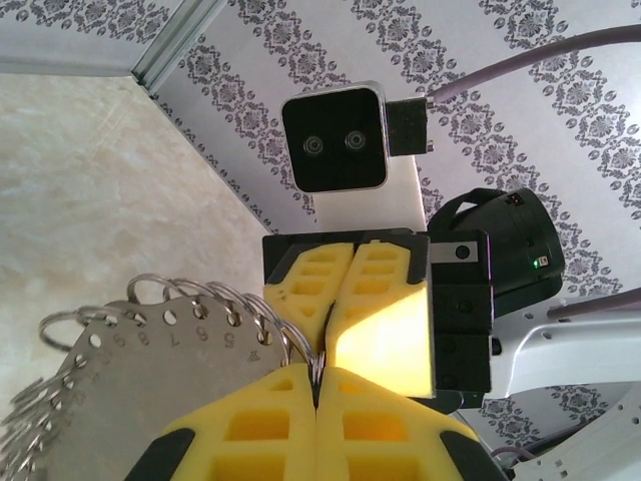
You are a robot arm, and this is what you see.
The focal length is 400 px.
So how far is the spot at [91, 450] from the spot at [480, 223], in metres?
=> Approx. 0.214 m.
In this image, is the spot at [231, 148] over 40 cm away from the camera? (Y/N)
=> Y.
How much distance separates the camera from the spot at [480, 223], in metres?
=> Approx. 0.232 m.
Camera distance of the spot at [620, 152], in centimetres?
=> Approx. 57.1 cm.
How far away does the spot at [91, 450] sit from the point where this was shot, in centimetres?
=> Approx. 11.7 cm.
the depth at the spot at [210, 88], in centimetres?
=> Approx. 67.2 cm.
